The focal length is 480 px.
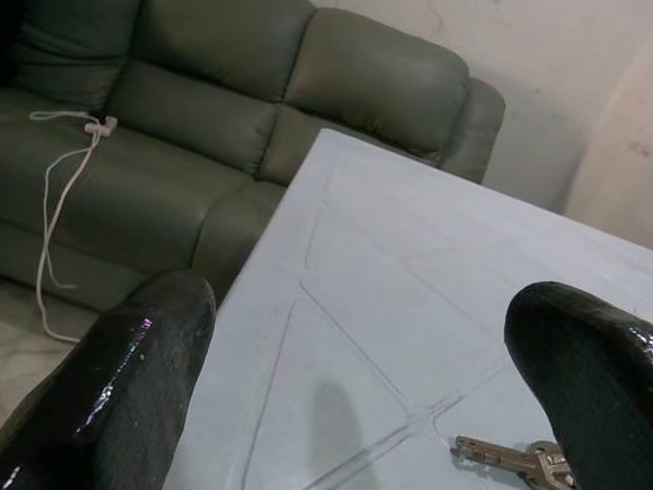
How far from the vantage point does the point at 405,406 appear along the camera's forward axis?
0.697 ft

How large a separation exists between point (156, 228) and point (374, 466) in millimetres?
843

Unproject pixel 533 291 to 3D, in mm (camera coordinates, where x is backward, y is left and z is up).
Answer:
(-96, -42, -9)

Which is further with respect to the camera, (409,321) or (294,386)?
(409,321)

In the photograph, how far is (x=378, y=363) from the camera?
23.7 centimetres

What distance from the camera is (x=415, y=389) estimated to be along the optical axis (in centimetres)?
22.8

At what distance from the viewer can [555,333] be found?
85 millimetres

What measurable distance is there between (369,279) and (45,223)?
773mm

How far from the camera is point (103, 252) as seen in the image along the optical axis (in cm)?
95.9

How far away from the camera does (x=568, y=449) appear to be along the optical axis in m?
0.081

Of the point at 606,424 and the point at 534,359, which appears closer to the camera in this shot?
the point at 606,424

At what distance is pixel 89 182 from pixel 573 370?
1001 millimetres

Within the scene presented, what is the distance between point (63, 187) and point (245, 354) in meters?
0.866

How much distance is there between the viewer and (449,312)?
320 millimetres

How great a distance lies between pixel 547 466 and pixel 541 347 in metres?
0.139

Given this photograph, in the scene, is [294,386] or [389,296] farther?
[389,296]

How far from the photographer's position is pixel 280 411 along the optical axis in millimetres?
184

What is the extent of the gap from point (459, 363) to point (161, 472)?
0.216 m

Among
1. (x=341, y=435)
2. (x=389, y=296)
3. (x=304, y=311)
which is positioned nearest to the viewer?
(x=341, y=435)

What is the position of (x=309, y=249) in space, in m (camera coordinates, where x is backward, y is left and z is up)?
(-0.333, 0.012, -0.004)

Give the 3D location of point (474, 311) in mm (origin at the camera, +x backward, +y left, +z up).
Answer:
(-336, -105, -47)

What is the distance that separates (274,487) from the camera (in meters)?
0.154

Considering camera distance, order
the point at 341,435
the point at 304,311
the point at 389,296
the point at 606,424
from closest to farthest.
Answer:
the point at 606,424 → the point at 341,435 → the point at 304,311 → the point at 389,296
